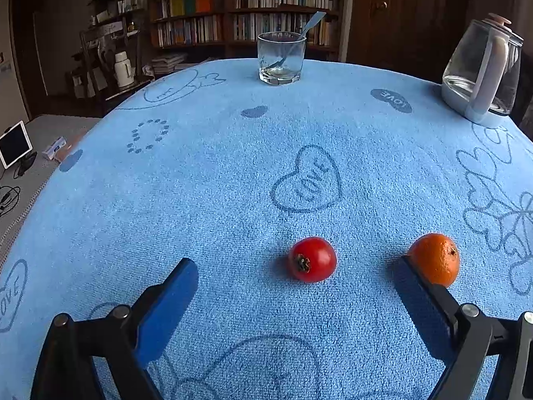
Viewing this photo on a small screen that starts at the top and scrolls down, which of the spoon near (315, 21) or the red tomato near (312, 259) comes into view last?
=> the red tomato
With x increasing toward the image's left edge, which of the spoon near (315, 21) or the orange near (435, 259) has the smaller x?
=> the orange
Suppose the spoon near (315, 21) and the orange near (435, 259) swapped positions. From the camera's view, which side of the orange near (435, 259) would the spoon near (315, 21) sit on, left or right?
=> right
